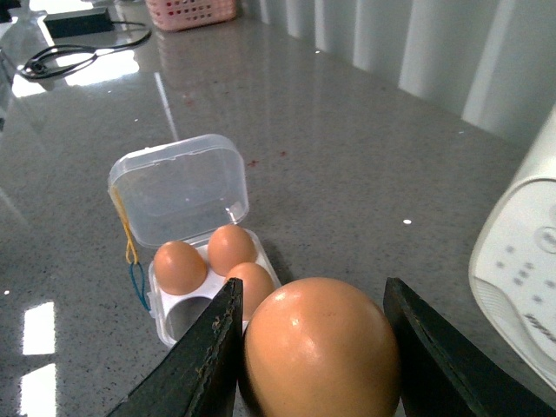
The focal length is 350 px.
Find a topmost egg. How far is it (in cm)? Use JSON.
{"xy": [232, 248], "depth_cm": 28.4}
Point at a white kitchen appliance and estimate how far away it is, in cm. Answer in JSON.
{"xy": [512, 267], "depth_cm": 23.6}
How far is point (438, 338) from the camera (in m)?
0.073
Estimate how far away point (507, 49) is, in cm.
45.0
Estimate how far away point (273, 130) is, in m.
0.533
